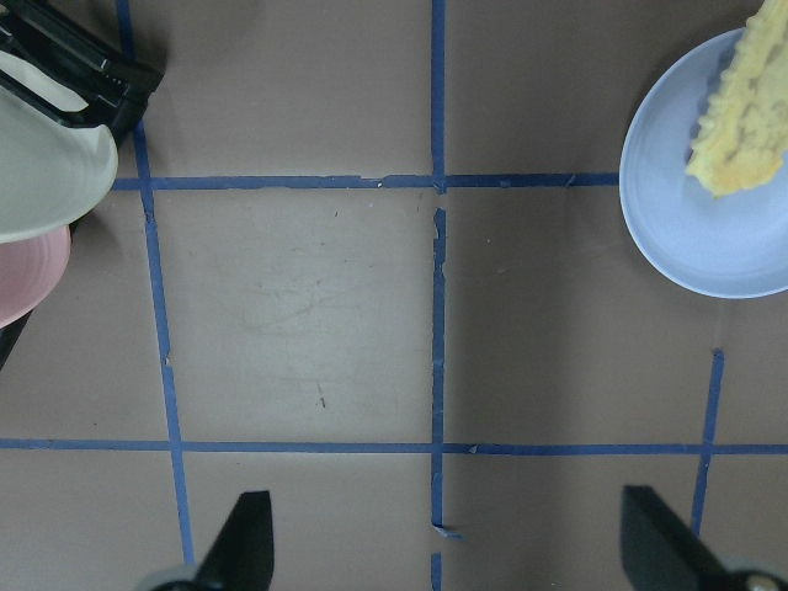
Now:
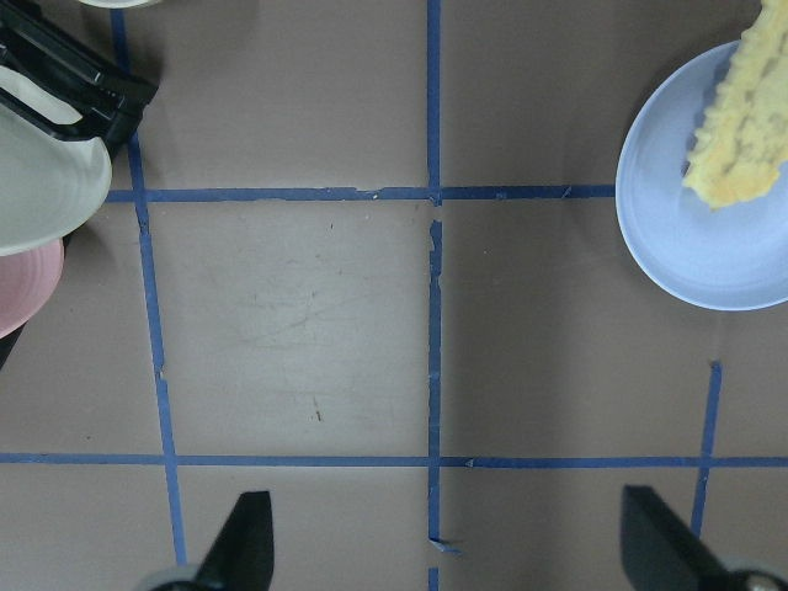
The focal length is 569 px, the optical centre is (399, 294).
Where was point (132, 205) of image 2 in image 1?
[138, 192]
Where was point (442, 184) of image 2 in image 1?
[446, 172]
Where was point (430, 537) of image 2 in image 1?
[433, 523]
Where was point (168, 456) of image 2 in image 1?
[174, 442]
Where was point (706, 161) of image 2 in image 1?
[709, 149]
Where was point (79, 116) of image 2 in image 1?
[85, 103]
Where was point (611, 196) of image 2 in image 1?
[615, 184]
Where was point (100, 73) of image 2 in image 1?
[106, 60]
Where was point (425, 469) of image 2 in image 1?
[428, 456]
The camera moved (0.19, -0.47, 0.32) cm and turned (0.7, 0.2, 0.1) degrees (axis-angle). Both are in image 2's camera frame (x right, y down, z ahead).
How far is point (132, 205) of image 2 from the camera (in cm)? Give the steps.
In image 1: (138, 192)
Lens distortion: small
Without the rotation = (138, 192) rotated by (-0.7, -0.2, -0.1) degrees = (136, 199)
Shift in y = 199 - 205 = -6 px, too small to triangulate
Estimated depth: about 47.2 cm
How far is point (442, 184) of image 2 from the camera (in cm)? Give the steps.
In image 1: (446, 172)
Lens distortion: small
Without the rotation = (446, 172) rotated by (-0.7, -0.2, -0.1) degrees = (444, 179)
Shift in y = 179 - 184 = -5 px, too small to triangulate
Estimated depth: about 45.9 cm
